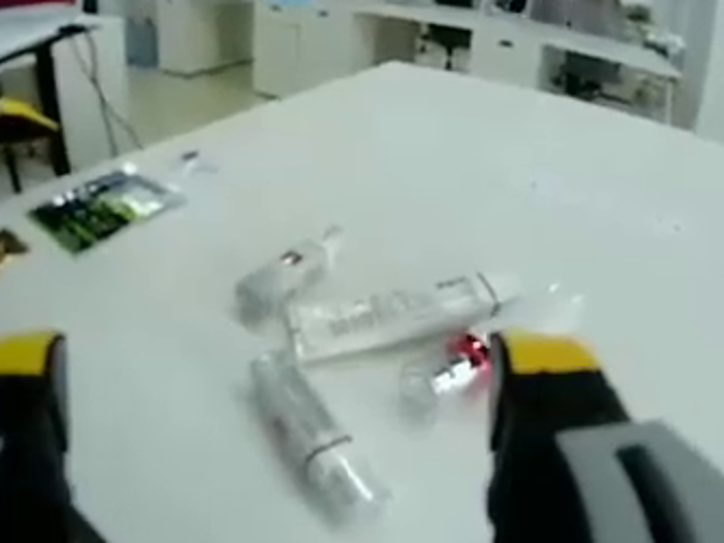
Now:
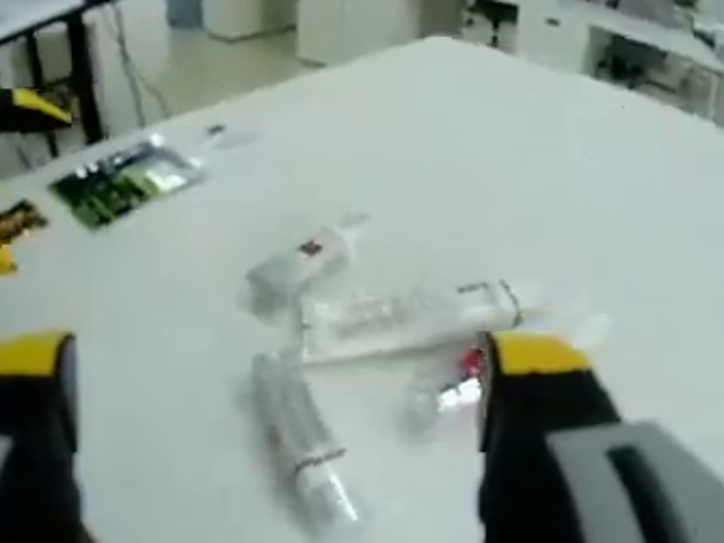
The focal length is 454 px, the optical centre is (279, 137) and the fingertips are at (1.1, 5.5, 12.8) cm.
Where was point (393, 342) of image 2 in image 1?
[384, 337]
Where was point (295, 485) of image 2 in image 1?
[307, 473]
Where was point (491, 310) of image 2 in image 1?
[469, 301]
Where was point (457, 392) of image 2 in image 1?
[450, 375]
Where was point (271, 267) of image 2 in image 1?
[257, 278]
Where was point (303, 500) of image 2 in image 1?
[318, 486]
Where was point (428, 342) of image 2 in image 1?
[416, 335]
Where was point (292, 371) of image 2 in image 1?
[290, 368]
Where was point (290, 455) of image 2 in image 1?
[300, 445]
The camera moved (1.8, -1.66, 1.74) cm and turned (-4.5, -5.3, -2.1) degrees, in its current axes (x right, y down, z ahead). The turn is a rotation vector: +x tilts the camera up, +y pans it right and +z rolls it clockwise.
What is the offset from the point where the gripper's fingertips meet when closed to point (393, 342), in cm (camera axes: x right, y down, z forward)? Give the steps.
Same point in image 1: (384, 337)
Lens distortion: significant, but it mostly cancels in the depth
With the camera's turn undone = (384, 337) rotated by (4.5, 5.3, 2.1) degrees = (418, 305)
Shift in y = 305 - 342 = -37 px
Pixels from centre = 305 - 137 = 168 px
Depth = (focal length * move down - pixels from centre * move ahead) / shift = (454 * (-1.66) - 168 * 1.74) / (-37) = (-753.64 - 292.32) / (-37) = -1045.96 / (-37) = 28.3 cm
Right of the camera ≈ 7.9 cm
Down from the camera ≈ 14.2 cm
Offset = (right, down, depth) - fingertips = (7.9, 14.2, 28.3) - (1.1, 5.5, 12.8) = (6.8, 8.7, 15.5) cm
Between the fingers? no
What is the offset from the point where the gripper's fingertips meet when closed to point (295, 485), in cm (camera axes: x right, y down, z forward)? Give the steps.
Same point in image 1: (307, 473)
Lens distortion: too large to triangulate
Depth by eye ≈ 18.5 cm
Right of the camera ≈ 0.8 cm
Down from the camera ≈ 18.2 cm
Offset = (right, down, depth) - fingertips = (0.8, 18.2, 18.5) - (1.1, 5.5, 12.8) = (-0.3, 12.7, 5.7) cm
Between the fingers? no
